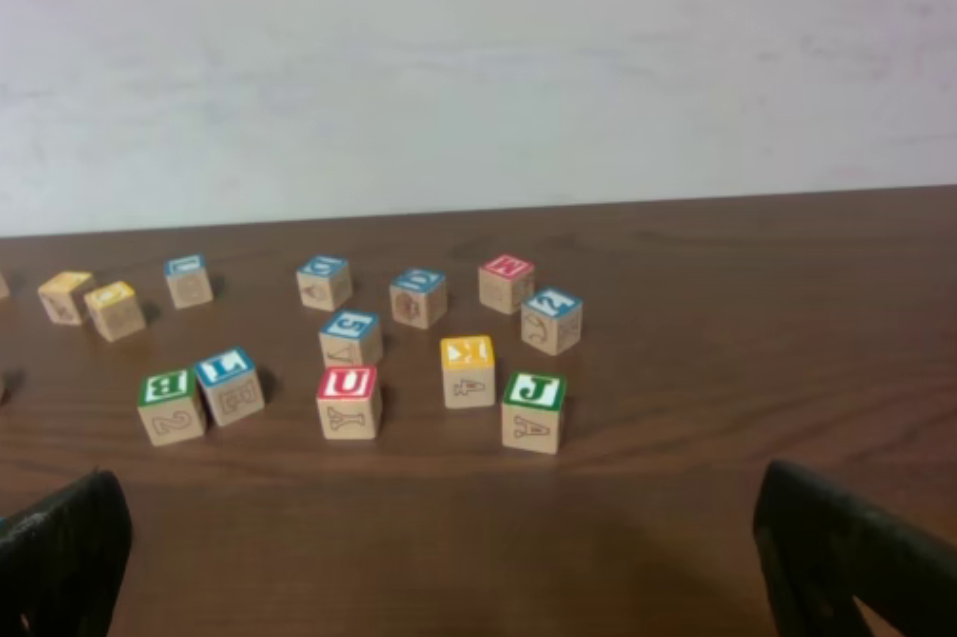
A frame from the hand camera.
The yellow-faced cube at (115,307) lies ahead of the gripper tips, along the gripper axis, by three hundred thirty-one millimetres.
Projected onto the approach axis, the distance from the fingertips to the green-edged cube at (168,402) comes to two hundred seventeen millimetres.
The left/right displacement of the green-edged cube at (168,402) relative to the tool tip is one hundred forty-nine millimetres to the left.
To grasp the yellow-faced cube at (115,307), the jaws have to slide left.
